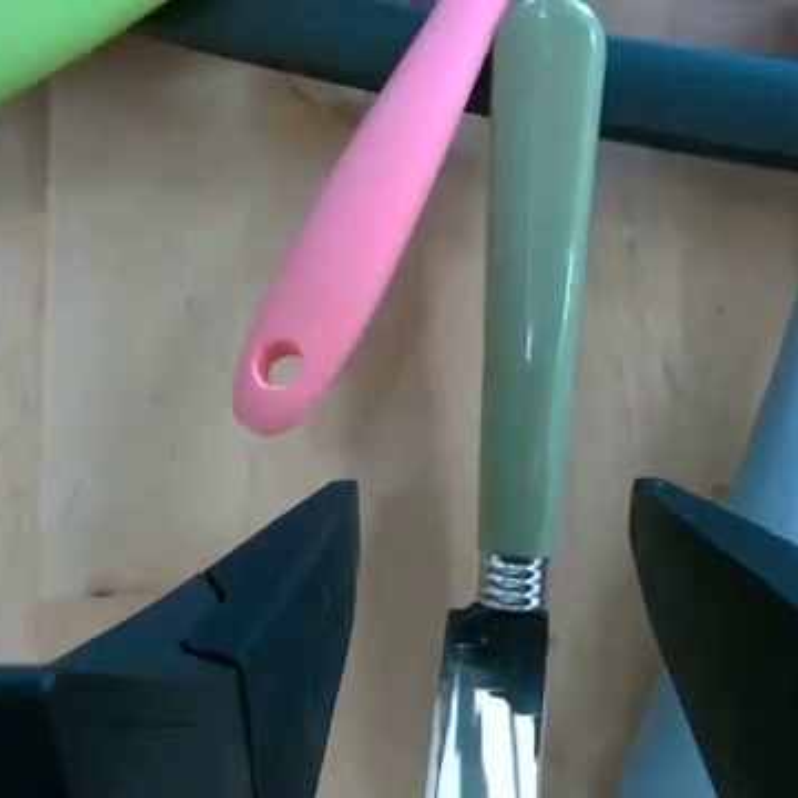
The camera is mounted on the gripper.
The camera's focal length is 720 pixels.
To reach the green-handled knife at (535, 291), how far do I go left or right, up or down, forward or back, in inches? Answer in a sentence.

The green-handled knife at (535, 291) is 0.2 in to the right, 1.2 in up and 1.0 in forward.

